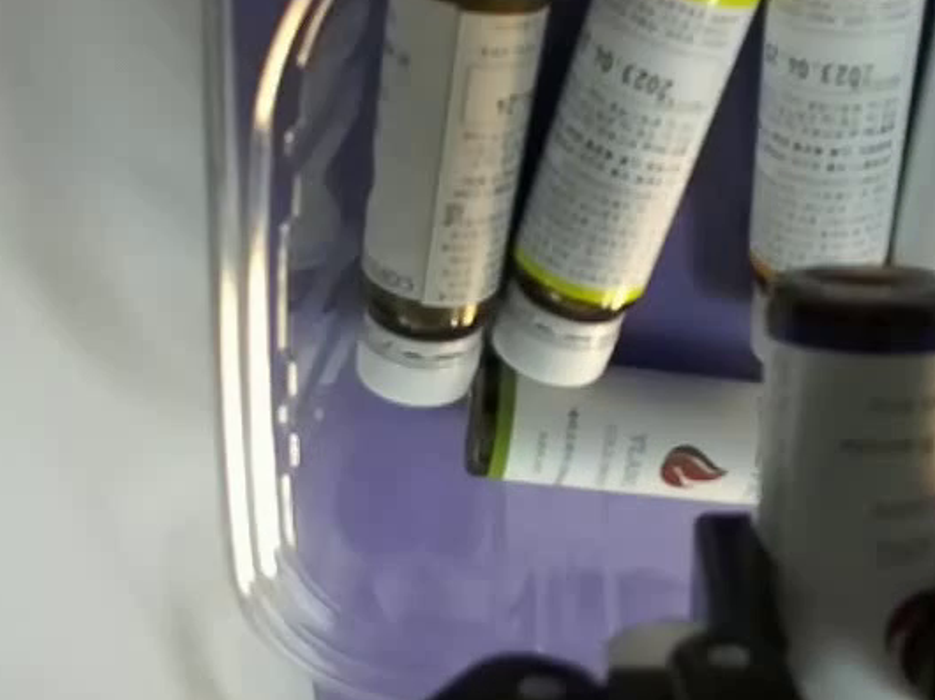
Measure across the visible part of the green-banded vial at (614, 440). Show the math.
Actual span ≈ 2.3 cm
Edges: (612, 491), (619, 370)
Apparent span = √((619 − 612)² + (491 − 370)²) = 121 px
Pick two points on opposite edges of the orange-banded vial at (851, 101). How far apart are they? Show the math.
Actual span ≈ 2.4 cm
Edges: (758, 87), (908, 110)
Apparent span = √((908 − 758)² + (110 − 87)²) = 152 px
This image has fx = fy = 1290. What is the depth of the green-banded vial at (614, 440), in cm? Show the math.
Distance = focal length × actual span / apparent span = 1290 × 2.3 / 121 = 24.5 cm
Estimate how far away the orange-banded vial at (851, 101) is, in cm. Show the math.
Distance = focal length × actual span / apparent span = 1290 × 2.4 / 152 = 20.4 cm
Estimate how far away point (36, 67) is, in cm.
21.0
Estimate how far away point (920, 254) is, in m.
0.218
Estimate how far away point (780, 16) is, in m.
0.196
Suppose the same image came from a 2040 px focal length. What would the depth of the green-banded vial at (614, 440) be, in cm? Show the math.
Distance = focal length × actual span / apparent span = 2040 × 2.3 / 121 = 38.8 cm
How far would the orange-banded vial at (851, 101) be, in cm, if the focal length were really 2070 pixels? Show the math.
Distance = focal length × actual span / apparent span = 2070 × 2.4 / 152 = 32.7 cm
